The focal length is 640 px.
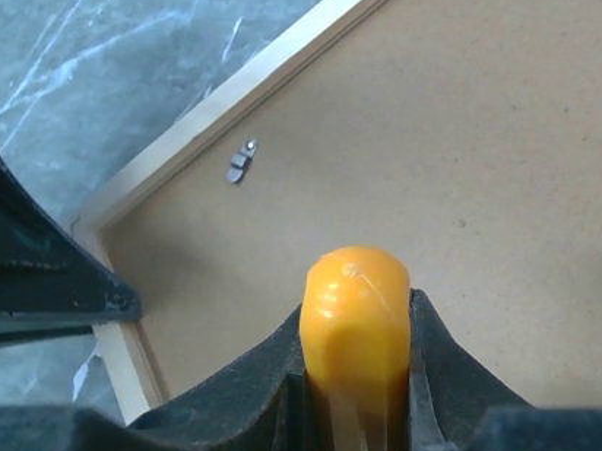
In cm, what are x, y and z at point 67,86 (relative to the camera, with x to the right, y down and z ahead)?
(-13.5, -8.2, 39.6)

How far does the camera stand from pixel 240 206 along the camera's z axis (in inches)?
11.65

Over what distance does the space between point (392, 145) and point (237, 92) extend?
0.091 m

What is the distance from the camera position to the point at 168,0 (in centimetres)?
37.2

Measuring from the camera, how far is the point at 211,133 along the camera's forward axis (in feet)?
1.038

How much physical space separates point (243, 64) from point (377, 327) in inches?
10.46

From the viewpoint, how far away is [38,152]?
0.393 metres

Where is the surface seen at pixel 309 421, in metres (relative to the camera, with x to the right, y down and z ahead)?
(0.001, 0.028, 0.092)

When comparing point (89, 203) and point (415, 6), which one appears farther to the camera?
point (89, 203)

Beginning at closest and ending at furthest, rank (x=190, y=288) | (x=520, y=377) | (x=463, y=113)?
(x=520, y=377), (x=463, y=113), (x=190, y=288)

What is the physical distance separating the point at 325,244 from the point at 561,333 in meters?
0.103

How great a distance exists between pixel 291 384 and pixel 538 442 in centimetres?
6.1

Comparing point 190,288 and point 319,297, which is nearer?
point 319,297

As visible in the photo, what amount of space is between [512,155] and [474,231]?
0.109ft

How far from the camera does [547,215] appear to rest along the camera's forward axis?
22.4 cm

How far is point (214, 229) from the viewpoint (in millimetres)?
300

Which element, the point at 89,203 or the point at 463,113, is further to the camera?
the point at 89,203

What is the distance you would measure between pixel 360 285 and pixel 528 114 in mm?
179

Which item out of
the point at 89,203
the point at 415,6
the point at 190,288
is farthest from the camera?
the point at 89,203

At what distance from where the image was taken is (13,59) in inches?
16.89

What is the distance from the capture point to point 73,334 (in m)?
0.319

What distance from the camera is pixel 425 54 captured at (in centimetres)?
26.8

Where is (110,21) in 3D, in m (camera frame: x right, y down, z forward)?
(-0.110, -0.121, 0.392)
